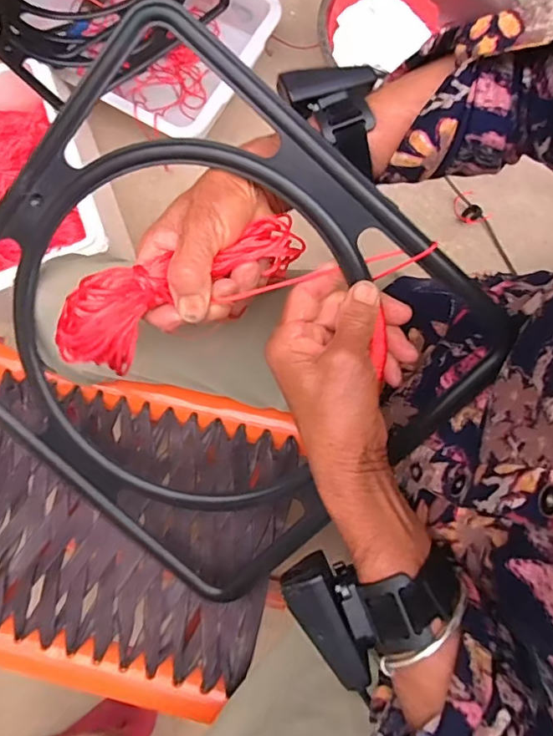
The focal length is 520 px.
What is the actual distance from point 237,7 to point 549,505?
93.3cm

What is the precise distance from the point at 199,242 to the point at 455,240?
0.62 metres

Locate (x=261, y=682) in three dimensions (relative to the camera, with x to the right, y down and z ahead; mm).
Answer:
(-8, 224, 423)

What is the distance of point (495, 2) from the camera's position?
759 mm

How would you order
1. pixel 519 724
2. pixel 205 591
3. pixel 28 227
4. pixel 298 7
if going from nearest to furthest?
1. pixel 519 724
2. pixel 28 227
3. pixel 205 591
4. pixel 298 7

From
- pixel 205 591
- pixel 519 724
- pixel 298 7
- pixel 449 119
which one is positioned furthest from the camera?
pixel 298 7

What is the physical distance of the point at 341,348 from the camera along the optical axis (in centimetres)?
29.1

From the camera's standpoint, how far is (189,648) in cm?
47.0

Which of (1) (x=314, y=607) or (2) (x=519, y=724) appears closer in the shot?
(2) (x=519, y=724)

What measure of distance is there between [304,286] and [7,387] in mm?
321

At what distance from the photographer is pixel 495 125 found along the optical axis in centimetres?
30.4

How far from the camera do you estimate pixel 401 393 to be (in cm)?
39.1

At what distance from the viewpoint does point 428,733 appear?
0.28 metres

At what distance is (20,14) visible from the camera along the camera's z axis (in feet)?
2.55

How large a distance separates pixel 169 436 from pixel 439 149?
1.092 feet

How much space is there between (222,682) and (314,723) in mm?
100

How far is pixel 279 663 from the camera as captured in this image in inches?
17.07

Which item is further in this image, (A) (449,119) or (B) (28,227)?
(B) (28,227)

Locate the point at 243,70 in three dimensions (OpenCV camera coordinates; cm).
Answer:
(-2.0, -18.5, 30.1)

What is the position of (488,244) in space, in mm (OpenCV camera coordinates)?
(344, -203, 796)

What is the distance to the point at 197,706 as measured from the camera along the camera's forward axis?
0.46 meters

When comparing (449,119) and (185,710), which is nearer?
(449,119)

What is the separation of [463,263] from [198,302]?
2.070 feet
